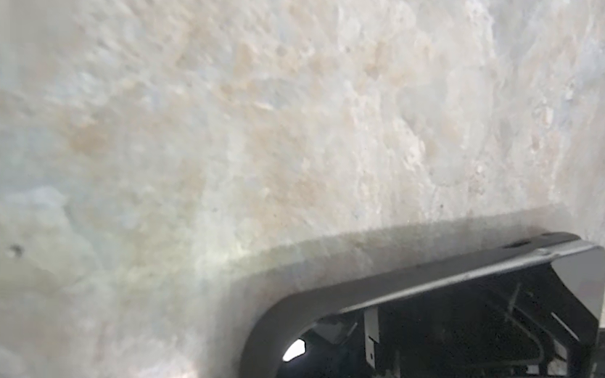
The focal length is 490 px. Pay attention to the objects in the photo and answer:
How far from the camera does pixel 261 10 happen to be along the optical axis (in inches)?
3.58

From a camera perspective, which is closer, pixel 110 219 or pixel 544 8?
pixel 110 219

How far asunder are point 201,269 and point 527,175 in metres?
0.120

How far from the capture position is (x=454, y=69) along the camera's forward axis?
12.8 centimetres

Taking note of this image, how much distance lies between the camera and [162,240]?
84 millimetres

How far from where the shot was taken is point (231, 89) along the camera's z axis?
8.9 cm

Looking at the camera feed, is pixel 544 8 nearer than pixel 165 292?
No

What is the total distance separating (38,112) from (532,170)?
0.147 m

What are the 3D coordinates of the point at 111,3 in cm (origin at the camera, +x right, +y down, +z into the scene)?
(-2.8, -2.5, 7.6)

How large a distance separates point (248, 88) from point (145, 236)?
0.031 m

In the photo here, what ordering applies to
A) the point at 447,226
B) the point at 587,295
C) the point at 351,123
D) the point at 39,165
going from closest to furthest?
the point at 39,165, the point at 351,123, the point at 447,226, the point at 587,295

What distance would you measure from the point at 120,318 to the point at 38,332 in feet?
0.038

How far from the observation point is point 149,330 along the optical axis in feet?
0.275

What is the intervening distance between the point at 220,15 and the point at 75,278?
0.153 ft

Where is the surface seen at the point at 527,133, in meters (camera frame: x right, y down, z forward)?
(0.074, -0.017, 0.156)

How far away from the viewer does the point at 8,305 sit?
0.071m

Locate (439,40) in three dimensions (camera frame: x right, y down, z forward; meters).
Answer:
(0.035, -0.035, 0.123)

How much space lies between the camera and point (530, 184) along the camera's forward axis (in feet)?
0.532

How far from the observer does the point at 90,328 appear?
0.256 feet

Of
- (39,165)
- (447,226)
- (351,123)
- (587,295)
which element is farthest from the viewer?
(587,295)

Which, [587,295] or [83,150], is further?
[587,295]

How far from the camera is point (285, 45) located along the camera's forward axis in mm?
95
